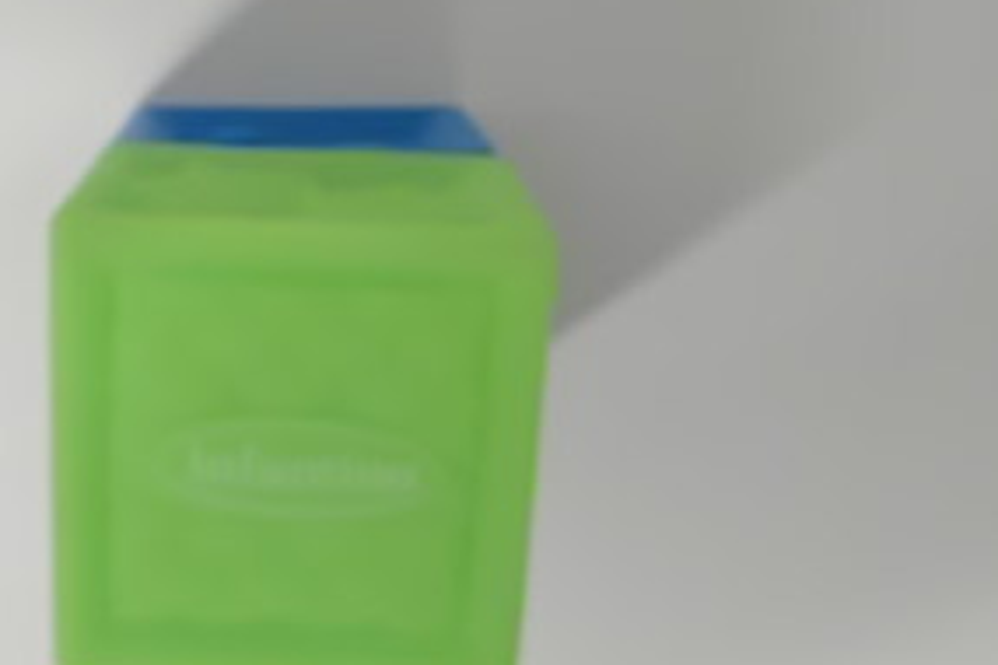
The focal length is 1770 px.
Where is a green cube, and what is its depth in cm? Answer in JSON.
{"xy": [306, 295], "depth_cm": 19.0}
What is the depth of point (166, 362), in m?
0.19
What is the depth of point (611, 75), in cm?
28.4
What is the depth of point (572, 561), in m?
0.31
